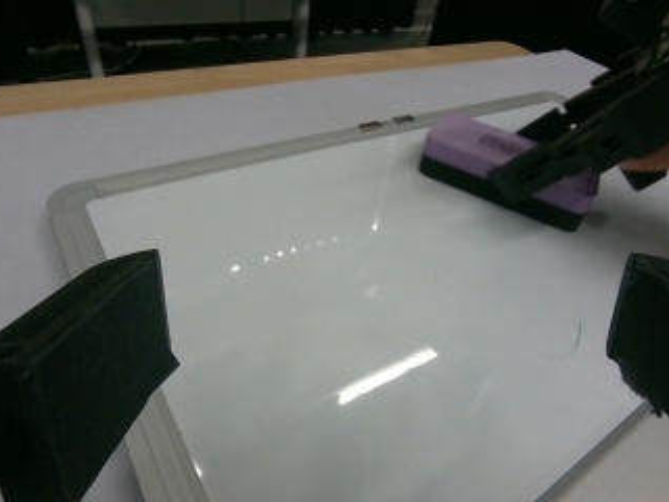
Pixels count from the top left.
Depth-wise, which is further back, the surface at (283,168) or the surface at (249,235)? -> the surface at (283,168)
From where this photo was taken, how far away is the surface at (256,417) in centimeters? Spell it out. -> seventeen centimetres
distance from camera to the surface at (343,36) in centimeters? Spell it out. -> two hundred thirty-three centimetres
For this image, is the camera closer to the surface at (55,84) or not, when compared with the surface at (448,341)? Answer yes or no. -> no
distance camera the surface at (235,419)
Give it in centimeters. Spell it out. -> seventeen centimetres
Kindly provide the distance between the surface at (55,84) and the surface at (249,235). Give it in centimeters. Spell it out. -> twenty-eight centimetres
